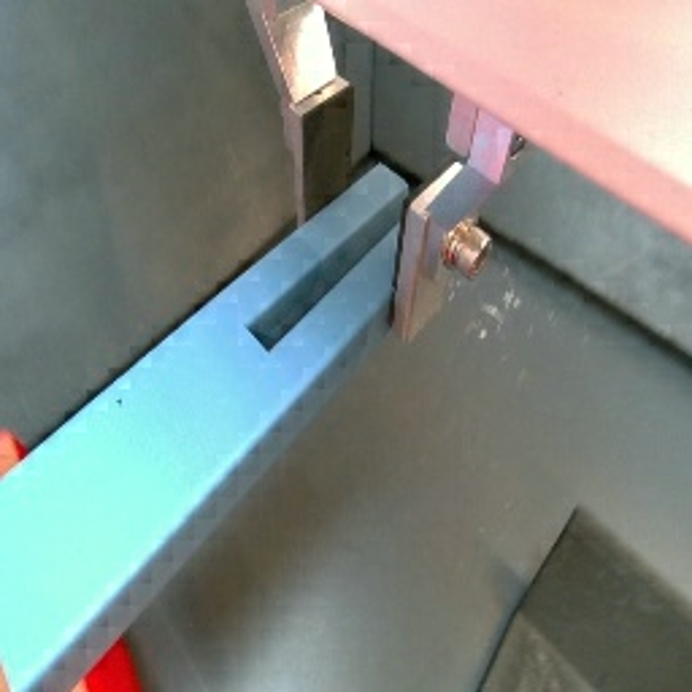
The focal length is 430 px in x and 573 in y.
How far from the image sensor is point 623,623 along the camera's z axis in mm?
153

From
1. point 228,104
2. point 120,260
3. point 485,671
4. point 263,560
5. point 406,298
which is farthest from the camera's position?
point 228,104

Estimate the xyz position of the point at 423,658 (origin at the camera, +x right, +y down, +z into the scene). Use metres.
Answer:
(0.035, 0.095, 0.171)

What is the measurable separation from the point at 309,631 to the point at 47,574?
0.117 metres

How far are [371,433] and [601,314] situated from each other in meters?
0.154

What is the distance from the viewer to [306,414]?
12.0 cm

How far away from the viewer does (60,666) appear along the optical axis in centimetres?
8.1

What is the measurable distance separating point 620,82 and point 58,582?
11.4 cm

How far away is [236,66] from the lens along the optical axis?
0.264 metres

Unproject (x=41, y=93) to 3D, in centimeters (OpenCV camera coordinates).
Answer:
(-14.9, -9.7, 21.2)

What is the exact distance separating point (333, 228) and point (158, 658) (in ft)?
0.488

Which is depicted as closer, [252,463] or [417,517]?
[252,463]

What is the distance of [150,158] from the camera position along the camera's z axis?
0.238 m

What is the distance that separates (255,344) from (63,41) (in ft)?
0.637

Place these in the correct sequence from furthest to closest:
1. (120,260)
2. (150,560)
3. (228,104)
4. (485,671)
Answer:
(228,104) → (120,260) → (485,671) → (150,560)

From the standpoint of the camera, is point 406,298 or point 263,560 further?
point 263,560

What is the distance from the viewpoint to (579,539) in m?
0.159

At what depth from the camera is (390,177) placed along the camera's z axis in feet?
0.516

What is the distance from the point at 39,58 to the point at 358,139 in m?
0.195

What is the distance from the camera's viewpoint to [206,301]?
0.259 meters

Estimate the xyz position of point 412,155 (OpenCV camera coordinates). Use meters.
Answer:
(0.054, -0.105, 0.305)

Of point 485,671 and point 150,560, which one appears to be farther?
point 485,671

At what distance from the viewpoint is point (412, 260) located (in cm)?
11.1
